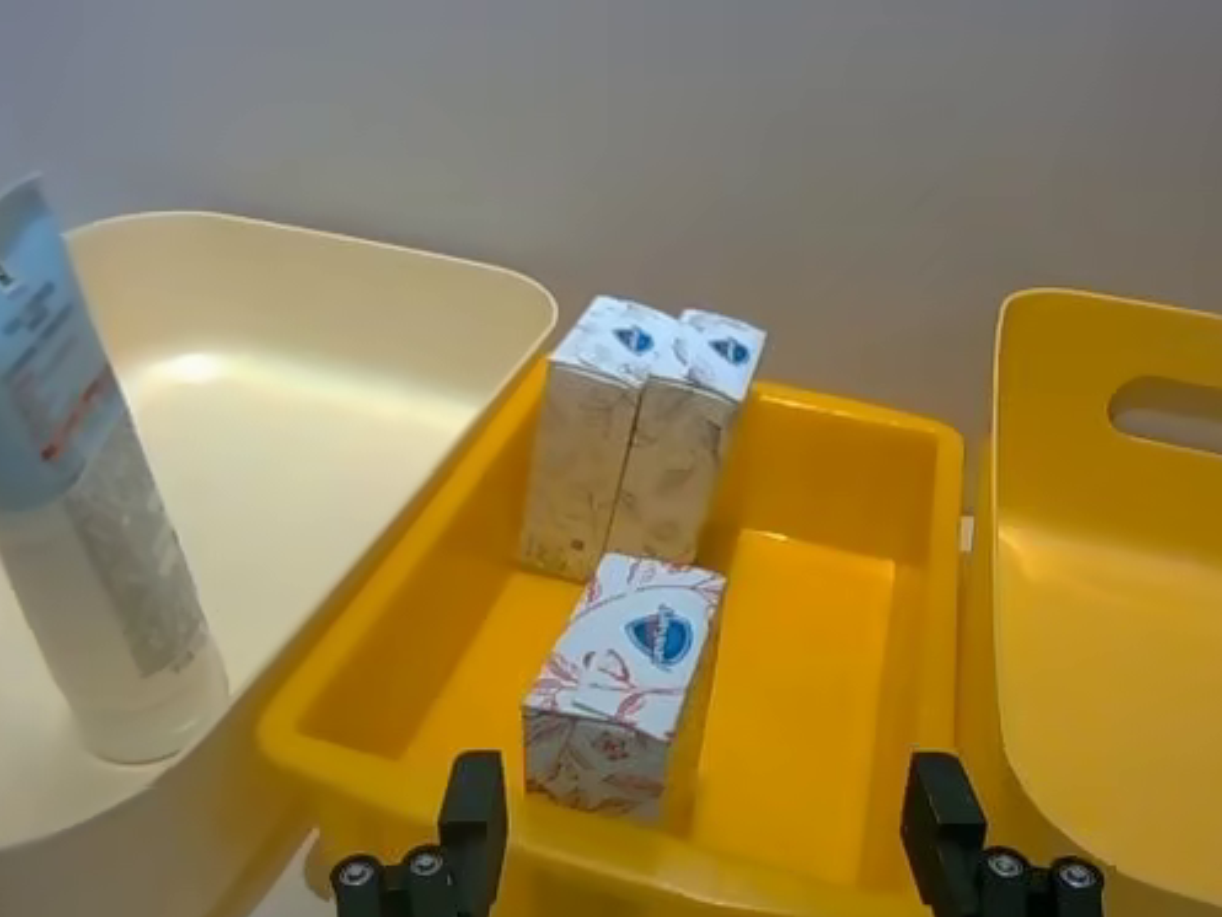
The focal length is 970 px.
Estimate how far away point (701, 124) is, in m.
0.400
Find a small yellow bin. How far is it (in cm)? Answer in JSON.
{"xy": [778, 883], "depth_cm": 22.6}
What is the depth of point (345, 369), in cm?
50.6
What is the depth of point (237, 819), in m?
0.267
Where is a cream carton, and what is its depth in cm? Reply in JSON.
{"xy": [603, 362], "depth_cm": 34.3}
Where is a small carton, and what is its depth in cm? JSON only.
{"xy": [620, 699], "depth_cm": 22.2}
